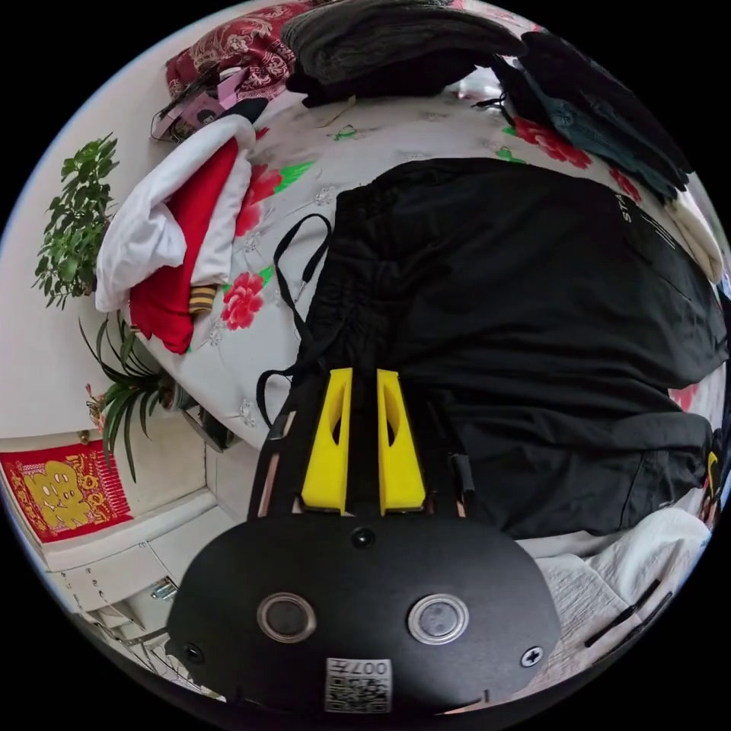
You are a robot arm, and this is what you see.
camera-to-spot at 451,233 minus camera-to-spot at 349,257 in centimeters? About -3.4 cm.
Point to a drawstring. 294,259
